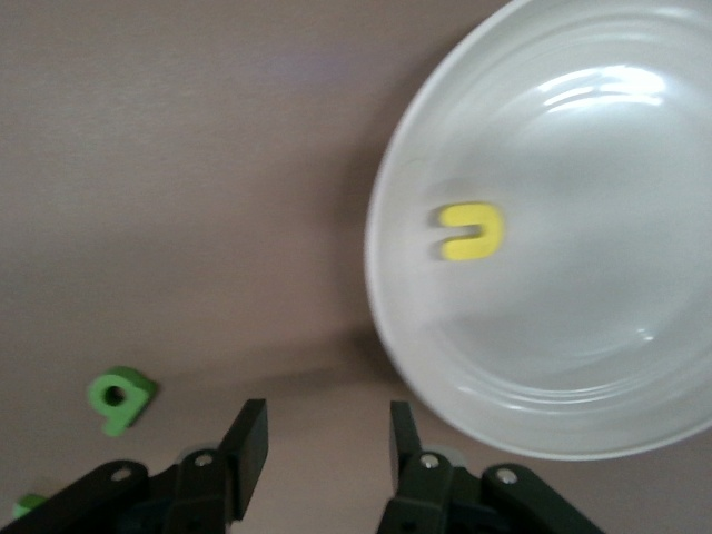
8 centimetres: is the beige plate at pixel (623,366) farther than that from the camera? yes
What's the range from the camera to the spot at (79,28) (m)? 0.162 metres
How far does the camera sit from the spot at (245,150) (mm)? 176 millimetres
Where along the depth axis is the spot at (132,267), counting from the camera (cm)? 18.9 centimetres
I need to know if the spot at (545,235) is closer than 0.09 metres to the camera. no
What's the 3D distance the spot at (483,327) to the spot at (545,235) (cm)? 4.9 centimetres
